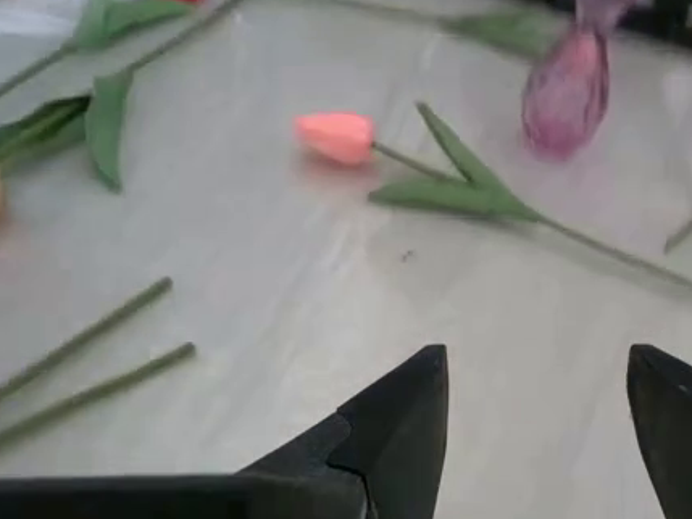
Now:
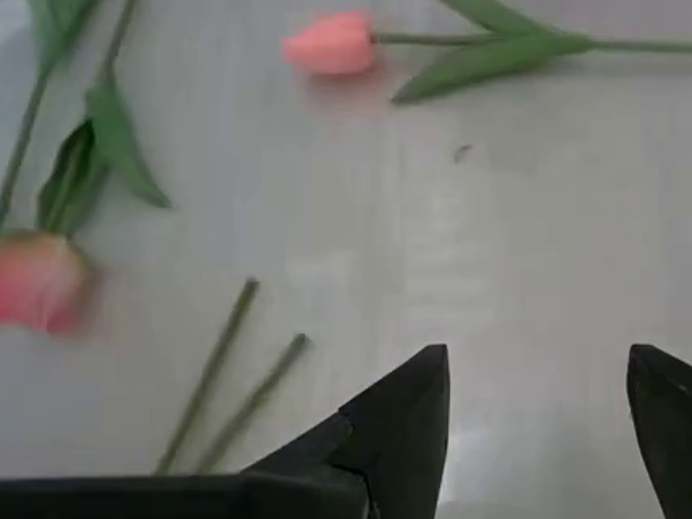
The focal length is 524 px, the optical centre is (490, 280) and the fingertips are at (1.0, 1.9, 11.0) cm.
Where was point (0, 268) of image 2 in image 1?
out of view
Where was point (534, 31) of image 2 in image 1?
[501, 190]
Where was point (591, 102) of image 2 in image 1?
[526, 259]
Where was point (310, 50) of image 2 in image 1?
[317, 131]
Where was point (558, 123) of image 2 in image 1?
[495, 264]
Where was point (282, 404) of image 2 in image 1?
[134, 402]
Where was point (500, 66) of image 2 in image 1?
[465, 206]
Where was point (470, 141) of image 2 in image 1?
[416, 249]
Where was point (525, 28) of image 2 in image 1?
[494, 185]
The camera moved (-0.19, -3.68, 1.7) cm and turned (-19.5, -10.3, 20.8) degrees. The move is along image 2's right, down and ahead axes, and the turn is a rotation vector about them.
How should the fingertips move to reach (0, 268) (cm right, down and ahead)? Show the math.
Same point in image 1: out of view, so can't triangulate
Depth by eye ≈ 21.9 cm
Right of the camera ≈ -20.8 cm
Down from the camera ≈ -0.5 cm
From the fingertips = (right, down, depth) - fingertips = (-20.8, -0.5, 21.9) - (1.0, 1.9, 11.0) = (-21.8, -2.4, 10.9) cm
If I closed now, would that point be between the fingertips? no
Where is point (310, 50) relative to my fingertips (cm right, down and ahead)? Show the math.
Same point in image 1: (317, 131)
Lens distortion: small
With the camera's turn undone = (317, 131) rotated by (19.5, 10.3, -20.8) degrees = (320, -6)
Parallax in y = -6 - 50 = -56 px
Pixels from centre = -6 - 280 = -286 px
Depth = (focal length × move down - pixels from centre × move ahead) / parallax = (524 × (-3.68) - (-286) × 1.7) / (-56) = (-1928.32 - (-486.2)) / (-56) = -1442.12 / (-56) = 25.8 cm
Right of the camera = (x - centre x) × depth / focal length = (310 - 490) × 25.8 / 524 = -8.9 cm
Down from the camera = (y - centre y) × depth / focal length = (50 - 280) × 25.8 / 524 = -11.3 cm
From the fingertips = (right, down, depth) - fingertips = (-8.9, -11.3, 25.8) - (1.0, 1.9, 11.0) = (-9.9, -13.2, 14.8) cm
If I closed now, would that point be between the fingertips? no
